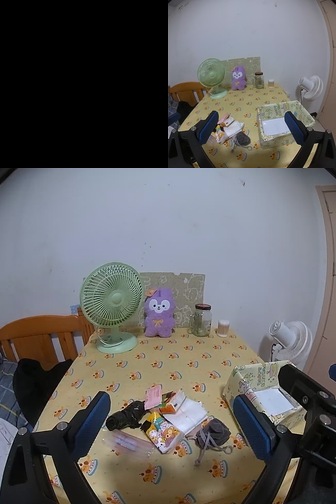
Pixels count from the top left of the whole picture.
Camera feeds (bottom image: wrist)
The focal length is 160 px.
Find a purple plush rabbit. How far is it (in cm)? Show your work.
Position in the image: (159, 314)
Opposite edges: (145, 313), (174, 312)
Size in the image = √((174 − 145)² + (313 − 312)²) = 29 px
Actual size ≈ 12.6 cm
Distance = focal length × actual size ÷ size in the image = 160 × 12.6 ÷ 29 = 69.5 cm
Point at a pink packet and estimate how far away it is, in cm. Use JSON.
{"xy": [152, 395], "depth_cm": 36.0}
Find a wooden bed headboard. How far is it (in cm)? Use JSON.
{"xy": [39, 336], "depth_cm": 69.6}
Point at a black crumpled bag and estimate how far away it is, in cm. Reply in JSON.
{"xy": [125, 416], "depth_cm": 27.8}
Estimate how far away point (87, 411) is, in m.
0.082
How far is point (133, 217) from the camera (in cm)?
53.4
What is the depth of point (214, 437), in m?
0.239
